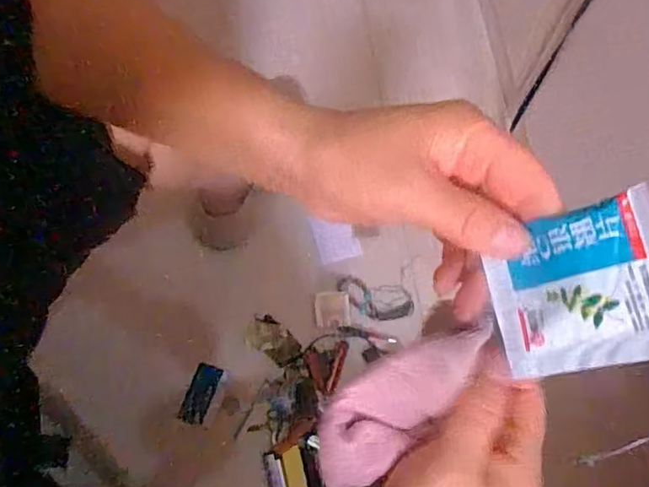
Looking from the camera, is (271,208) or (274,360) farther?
(271,208)

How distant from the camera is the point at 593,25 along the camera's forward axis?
2.237 feet

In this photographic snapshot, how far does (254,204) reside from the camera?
2.939ft

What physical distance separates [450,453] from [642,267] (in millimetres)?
109

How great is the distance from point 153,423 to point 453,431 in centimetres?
62.2

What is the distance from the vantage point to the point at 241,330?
83.4 centimetres

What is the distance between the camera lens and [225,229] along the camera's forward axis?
2.889ft

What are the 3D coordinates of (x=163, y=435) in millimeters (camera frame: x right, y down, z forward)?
(-224, 267, 760)

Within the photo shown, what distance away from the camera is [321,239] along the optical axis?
0.89 meters

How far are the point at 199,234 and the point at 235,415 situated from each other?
11.26 inches

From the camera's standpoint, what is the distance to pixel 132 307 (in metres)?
0.83

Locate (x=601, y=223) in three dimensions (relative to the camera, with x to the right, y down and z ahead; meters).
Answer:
(0.109, -0.008, 0.221)

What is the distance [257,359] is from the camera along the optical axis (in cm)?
81.3

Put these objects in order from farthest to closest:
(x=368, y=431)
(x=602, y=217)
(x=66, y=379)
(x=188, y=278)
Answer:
(x=188, y=278) → (x=66, y=379) → (x=368, y=431) → (x=602, y=217)

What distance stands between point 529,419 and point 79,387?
2.210ft

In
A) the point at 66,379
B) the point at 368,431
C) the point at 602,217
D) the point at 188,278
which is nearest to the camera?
the point at 602,217

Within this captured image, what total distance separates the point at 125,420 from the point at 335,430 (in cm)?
60.8

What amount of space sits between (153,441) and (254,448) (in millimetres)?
139

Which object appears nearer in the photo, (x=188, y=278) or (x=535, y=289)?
(x=535, y=289)

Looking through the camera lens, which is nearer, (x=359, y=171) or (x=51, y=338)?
(x=359, y=171)

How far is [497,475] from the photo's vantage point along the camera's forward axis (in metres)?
0.25

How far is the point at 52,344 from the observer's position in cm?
77.8

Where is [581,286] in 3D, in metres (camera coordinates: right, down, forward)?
(0.102, 0.017, 0.223)
